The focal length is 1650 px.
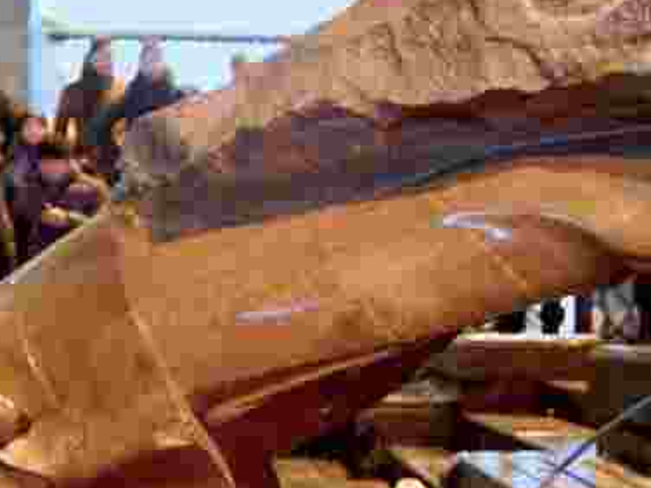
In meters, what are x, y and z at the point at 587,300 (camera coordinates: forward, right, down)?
(11.92, 1.88, 0.40)

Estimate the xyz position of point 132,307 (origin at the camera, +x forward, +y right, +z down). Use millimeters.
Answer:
(3230, -378, 124)

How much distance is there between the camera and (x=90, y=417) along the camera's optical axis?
323 cm

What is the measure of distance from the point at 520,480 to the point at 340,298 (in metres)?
1.60

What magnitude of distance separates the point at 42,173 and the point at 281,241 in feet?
23.1

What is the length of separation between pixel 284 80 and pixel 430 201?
368 mm

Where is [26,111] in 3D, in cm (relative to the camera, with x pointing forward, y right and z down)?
(1060, -192, -85)

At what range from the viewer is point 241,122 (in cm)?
319

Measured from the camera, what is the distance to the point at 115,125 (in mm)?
11668

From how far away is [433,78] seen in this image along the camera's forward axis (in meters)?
3.07

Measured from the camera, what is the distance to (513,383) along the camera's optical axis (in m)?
8.80

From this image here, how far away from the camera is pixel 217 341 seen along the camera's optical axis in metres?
3.18

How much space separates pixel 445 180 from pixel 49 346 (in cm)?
85

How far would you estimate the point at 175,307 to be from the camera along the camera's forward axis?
3208 mm

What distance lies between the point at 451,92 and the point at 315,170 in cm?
33

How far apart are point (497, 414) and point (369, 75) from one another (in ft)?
18.4

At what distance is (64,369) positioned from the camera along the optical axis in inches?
128

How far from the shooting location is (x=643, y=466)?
470cm
